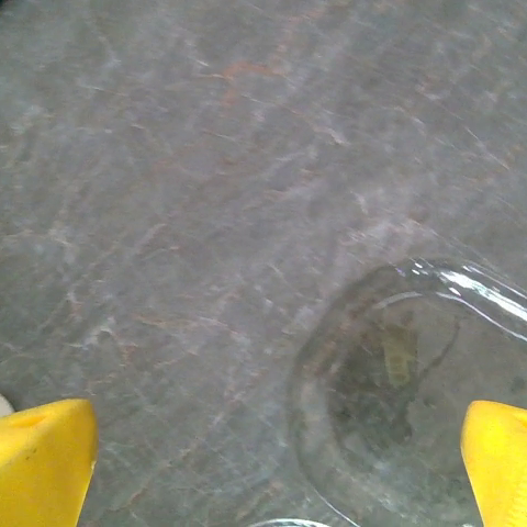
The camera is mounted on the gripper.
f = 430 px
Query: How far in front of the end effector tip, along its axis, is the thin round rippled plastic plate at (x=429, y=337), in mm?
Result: 121 millimeters
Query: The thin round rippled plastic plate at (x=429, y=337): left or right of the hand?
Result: Right
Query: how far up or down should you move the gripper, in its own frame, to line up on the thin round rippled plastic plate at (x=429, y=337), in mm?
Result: Down by 67 millimeters
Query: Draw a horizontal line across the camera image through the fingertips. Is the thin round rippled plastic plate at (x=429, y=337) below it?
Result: No
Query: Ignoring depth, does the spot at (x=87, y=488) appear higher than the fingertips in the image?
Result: No
